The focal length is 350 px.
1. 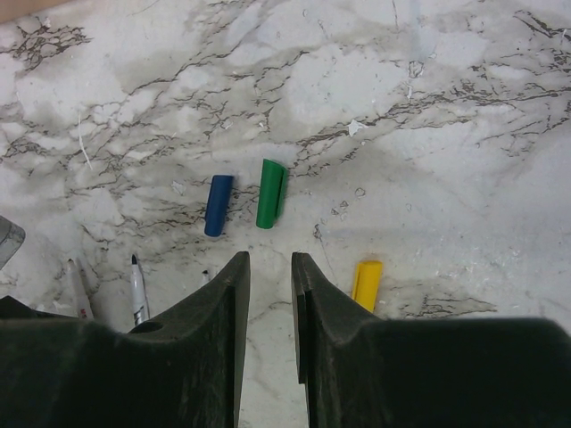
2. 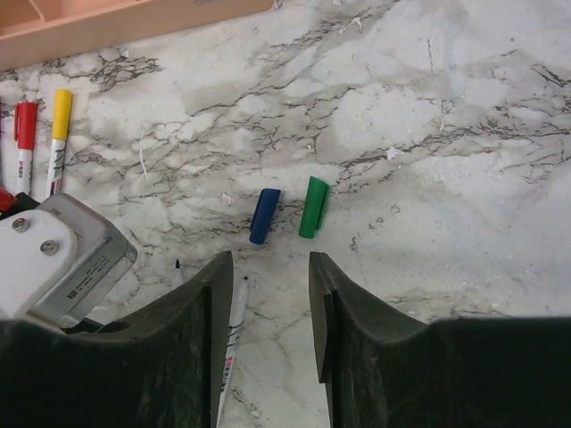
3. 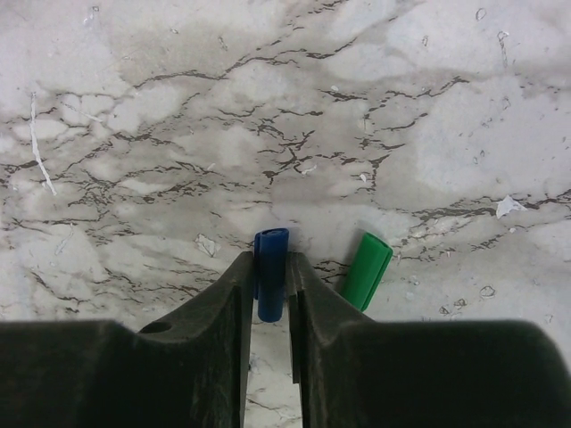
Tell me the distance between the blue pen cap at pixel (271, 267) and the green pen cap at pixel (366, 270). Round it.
4 centimetres

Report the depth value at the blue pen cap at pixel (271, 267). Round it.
15 centimetres

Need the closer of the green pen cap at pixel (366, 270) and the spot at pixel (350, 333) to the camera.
The spot at pixel (350, 333)

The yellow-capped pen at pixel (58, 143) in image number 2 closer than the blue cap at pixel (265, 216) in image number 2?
No

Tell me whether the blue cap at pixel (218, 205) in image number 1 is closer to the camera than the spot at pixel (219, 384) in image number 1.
No

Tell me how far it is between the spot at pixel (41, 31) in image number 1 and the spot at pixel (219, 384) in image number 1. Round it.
28 centimetres

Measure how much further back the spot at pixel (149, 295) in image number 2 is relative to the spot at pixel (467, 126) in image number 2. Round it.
7 centimetres

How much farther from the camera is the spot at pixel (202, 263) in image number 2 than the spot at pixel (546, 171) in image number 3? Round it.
14 centimetres

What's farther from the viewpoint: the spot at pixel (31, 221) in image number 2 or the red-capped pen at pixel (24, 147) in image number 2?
The red-capped pen at pixel (24, 147) in image number 2

